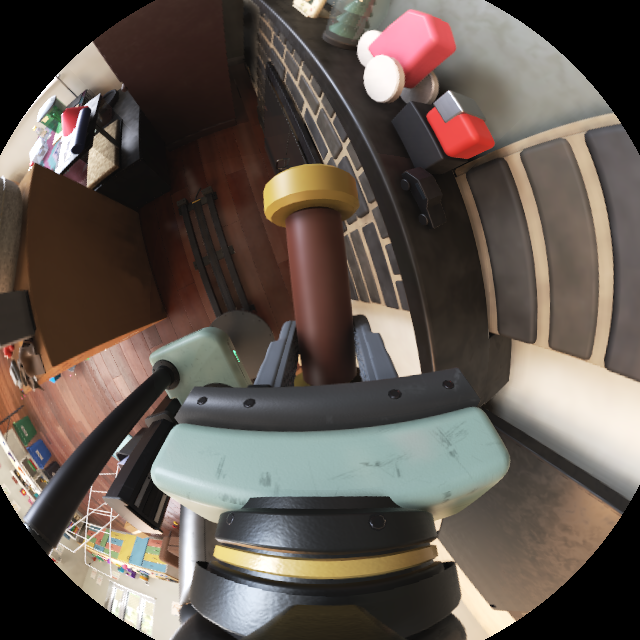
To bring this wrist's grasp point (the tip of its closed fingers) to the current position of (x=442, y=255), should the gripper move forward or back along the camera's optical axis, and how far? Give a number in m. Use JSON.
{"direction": "forward", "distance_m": 0.062}

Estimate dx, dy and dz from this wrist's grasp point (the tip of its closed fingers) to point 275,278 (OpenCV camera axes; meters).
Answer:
(-0.293, -0.276, 1.205)

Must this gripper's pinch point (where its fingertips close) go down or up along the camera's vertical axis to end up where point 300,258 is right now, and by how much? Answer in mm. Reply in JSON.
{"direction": "up", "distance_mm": 45}

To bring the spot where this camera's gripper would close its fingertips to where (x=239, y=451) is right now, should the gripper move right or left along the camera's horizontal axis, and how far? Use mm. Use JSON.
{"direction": "left", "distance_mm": 27}

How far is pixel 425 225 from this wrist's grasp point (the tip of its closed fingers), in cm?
16.6

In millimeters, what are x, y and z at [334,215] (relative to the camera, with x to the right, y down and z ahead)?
(9, -67, 128)

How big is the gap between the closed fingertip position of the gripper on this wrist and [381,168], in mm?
190

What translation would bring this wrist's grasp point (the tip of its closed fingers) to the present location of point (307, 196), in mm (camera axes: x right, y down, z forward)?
(-12, -78, -53)

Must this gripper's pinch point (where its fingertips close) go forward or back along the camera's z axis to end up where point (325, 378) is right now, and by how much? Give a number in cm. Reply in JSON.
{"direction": "back", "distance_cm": 2.7}

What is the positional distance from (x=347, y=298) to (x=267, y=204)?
0.265ft

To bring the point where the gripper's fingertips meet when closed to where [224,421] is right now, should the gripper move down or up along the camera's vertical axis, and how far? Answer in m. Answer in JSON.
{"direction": "down", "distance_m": 0.027}

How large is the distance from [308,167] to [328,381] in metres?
0.13

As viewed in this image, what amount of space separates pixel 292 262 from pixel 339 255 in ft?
0.10

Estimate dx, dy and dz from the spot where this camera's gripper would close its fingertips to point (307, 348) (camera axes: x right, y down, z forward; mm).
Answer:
(-12, 11, -26)

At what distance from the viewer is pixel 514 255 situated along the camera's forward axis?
181 mm

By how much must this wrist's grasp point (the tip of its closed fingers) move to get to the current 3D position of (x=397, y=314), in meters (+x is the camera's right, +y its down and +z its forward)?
(0.267, -0.026, 0.563)

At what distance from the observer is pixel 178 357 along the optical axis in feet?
1.59

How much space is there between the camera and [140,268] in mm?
1015

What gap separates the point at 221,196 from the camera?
3.900 ft

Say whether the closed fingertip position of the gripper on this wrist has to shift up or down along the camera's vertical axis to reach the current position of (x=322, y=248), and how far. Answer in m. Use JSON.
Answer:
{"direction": "up", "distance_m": 0.050}
